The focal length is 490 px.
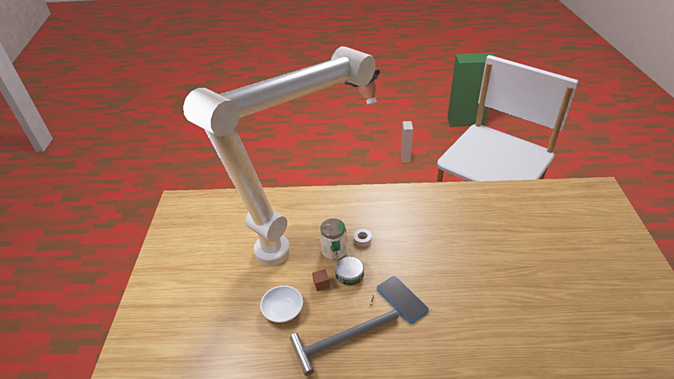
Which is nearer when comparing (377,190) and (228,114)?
(228,114)

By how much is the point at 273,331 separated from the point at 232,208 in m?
0.51

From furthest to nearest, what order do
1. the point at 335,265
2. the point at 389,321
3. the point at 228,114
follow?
the point at 335,265 > the point at 389,321 > the point at 228,114

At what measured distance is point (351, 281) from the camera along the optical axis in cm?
139.5

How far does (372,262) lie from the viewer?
57.87 inches

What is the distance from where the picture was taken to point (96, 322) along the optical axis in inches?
90.68

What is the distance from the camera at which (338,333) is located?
127.5 cm

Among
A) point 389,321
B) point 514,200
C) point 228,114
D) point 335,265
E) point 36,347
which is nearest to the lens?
point 228,114

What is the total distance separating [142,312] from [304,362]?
1.647 feet

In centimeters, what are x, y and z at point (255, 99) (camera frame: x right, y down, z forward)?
(-18.6, -20.5, 110.8)

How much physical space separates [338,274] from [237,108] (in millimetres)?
579

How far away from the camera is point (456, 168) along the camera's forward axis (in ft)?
7.58

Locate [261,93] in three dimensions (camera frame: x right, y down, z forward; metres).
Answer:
(-0.174, -0.221, 1.117)

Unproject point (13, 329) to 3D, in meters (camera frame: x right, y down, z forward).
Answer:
(-1.531, 0.663, 2.295)

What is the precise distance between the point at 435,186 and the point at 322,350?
0.73 m

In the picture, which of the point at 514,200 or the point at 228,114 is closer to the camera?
the point at 228,114

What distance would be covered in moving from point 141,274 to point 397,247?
0.79m

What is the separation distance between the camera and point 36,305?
239.1cm

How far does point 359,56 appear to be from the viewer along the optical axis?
1.25 metres

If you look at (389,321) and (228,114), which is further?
(389,321)

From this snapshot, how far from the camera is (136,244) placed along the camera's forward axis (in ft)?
8.74

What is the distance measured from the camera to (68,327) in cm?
229.2

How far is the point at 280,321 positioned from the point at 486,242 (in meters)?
0.68
